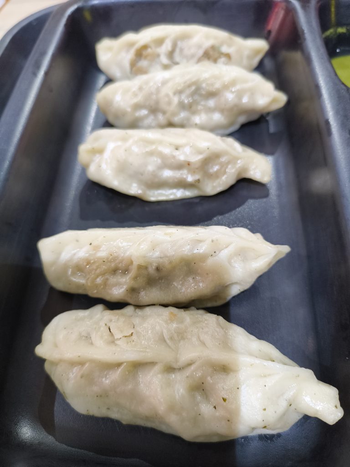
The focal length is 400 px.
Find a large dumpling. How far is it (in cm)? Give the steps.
Location: (180, 372)
Endpoints: (38, 347), (338, 405)
Size in the image = √((338 − 38)² + (405 − 347)²) = 306 px
Real size ≈ 9.3 cm
Distance = focal length × real size ÷ size in the image = 400 × 9.3 ÷ 306 = 12.2 cm
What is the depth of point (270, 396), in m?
0.116
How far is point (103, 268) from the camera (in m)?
0.149
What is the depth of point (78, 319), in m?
0.141
